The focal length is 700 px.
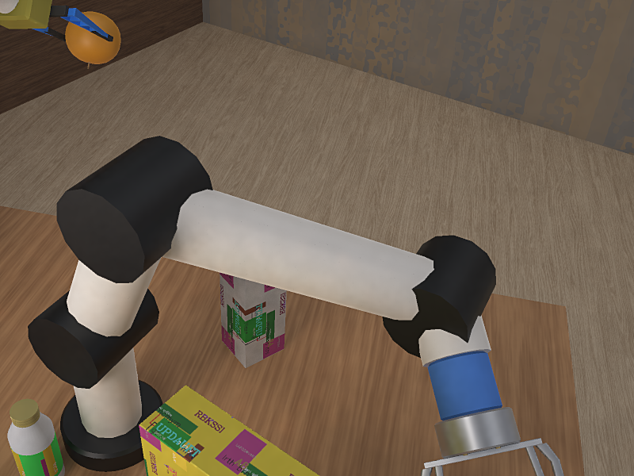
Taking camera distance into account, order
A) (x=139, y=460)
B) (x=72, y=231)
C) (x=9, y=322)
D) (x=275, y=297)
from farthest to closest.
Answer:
1. (x=9, y=322)
2. (x=275, y=297)
3. (x=139, y=460)
4. (x=72, y=231)

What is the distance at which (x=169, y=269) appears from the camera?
46.28 inches

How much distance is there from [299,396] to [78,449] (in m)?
0.296

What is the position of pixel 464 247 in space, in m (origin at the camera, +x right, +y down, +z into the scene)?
(0.163, 0.011, 0.781)

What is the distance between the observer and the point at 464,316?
722 millimetres

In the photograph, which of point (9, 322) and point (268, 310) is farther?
point (9, 322)

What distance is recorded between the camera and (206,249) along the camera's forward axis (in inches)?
25.50

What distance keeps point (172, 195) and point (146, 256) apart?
6.1 cm

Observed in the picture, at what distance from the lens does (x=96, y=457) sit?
850mm

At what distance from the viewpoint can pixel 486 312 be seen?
113.8 cm

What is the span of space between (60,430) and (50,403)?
81 mm

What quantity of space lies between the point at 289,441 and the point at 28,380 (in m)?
0.373

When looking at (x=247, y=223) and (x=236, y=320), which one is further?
(x=236, y=320)

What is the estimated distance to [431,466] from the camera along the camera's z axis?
729 mm

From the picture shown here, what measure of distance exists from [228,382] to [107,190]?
47.4cm

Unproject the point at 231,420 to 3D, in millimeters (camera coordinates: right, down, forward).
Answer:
(-73, 154, 598)

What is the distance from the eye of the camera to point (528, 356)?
1.067 m

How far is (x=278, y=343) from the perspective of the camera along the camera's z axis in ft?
3.386

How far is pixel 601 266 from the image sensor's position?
8.951ft

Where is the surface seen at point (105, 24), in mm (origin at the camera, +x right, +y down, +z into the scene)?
(-307, -310, 1021)

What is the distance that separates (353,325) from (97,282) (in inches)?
19.78

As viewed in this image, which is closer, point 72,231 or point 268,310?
point 72,231

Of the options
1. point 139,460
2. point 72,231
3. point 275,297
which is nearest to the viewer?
point 72,231
